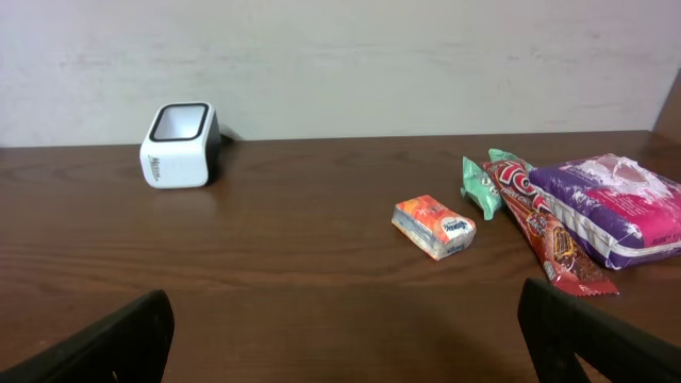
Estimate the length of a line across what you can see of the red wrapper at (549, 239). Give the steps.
Real span ≈ 16.8 cm
Opposite edges: (492, 162), (591, 295)
Span in pixels = √((591 - 492)² + (295 - 162)²) = 166 px
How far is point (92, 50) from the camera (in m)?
0.54
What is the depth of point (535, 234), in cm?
34.4
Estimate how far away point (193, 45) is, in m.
0.54
